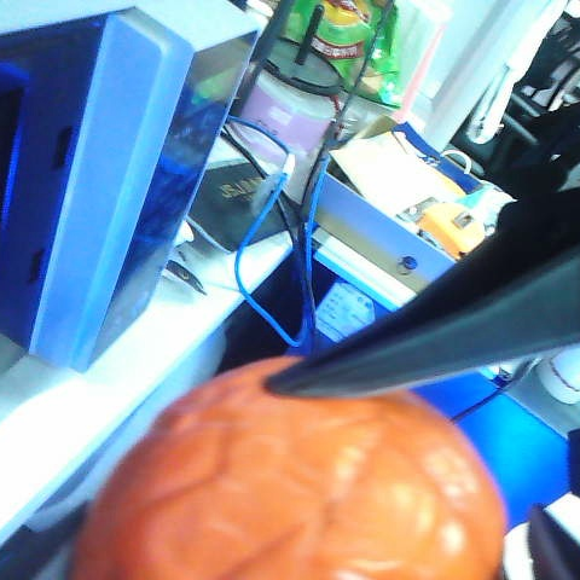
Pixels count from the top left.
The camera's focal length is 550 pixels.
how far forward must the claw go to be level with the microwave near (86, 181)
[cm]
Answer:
20.1
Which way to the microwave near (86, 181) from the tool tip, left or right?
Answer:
left
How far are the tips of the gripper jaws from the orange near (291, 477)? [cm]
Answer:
2.2
